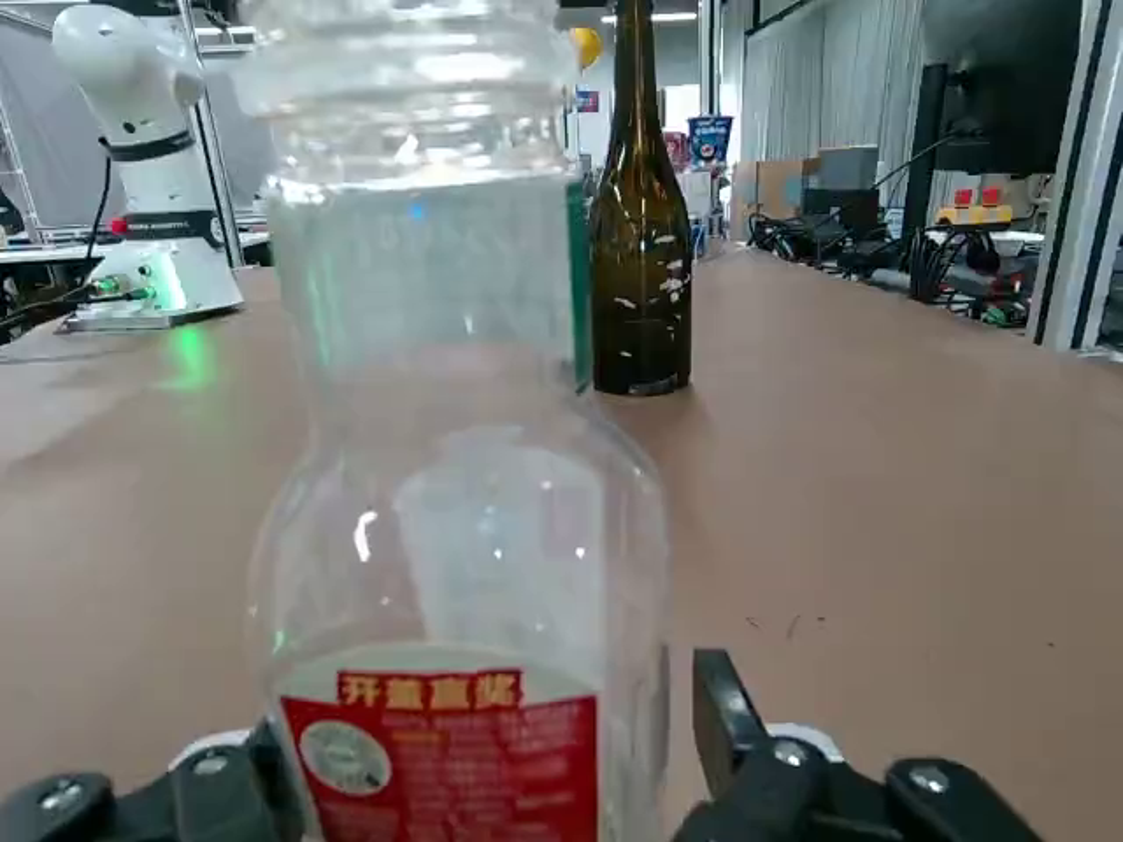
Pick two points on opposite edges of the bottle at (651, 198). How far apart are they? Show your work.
Real size ~ 6.5 cm
Endpoints: (597, 198), (681, 198)
Size in pixels = 681 - 597 = 84 px
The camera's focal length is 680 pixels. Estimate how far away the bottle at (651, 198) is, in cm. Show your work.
Depth = focal length * real size / size in pixels = 680 * 6.5 / 84 = 52.6 cm
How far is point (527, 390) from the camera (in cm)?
11.2
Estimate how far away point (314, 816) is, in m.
0.11
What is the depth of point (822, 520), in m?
0.35
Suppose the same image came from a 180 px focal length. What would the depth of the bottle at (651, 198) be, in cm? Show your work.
Depth = focal length * real size / size in pixels = 180 * 6.5 / 84 = 13.9 cm
